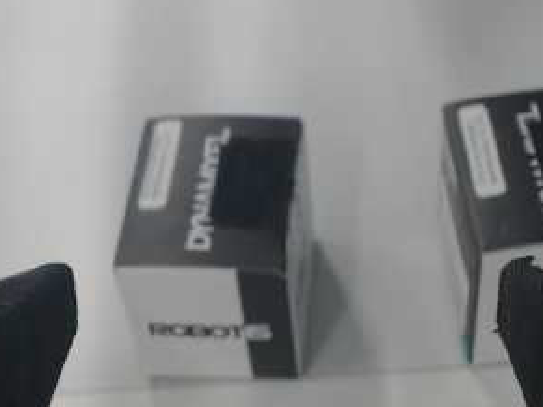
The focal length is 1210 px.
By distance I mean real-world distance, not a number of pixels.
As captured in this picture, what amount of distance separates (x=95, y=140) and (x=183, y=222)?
0.117 metres

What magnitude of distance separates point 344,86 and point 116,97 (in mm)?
85

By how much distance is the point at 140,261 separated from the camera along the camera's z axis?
1.066 ft

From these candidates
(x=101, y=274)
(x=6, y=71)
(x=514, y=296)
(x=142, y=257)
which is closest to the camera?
(x=514, y=296)

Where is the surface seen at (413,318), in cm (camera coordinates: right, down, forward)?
(4.4, 3.6, 37.2)

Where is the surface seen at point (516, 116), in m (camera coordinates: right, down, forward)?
(0.070, -0.025, 0.350)

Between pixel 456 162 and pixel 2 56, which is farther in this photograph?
pixel 2 56

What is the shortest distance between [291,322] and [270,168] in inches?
1.74

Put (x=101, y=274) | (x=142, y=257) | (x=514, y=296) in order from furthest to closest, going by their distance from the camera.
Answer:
1. (x=101, y=274)
2. (x=142, y=257)
3. (x=514, y=296)

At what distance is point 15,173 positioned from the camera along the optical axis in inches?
16.98

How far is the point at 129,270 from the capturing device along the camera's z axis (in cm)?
32.5

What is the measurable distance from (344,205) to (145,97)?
0.307 ft

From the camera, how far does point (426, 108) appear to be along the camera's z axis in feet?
1.423

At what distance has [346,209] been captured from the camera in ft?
1.329

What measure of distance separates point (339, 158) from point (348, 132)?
0.013 metres

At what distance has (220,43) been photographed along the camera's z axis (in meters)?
0.467

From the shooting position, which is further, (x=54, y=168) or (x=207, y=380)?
(x=54, y=168)

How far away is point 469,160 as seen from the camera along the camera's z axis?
1.125 ft

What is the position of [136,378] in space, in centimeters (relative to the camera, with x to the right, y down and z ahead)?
(-4.1, 5.3, 36.4)

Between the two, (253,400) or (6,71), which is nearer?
(253,400)

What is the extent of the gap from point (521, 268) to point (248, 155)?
20.4 cm

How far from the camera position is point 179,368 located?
35.8 cm

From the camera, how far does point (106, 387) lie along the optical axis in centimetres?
36.3
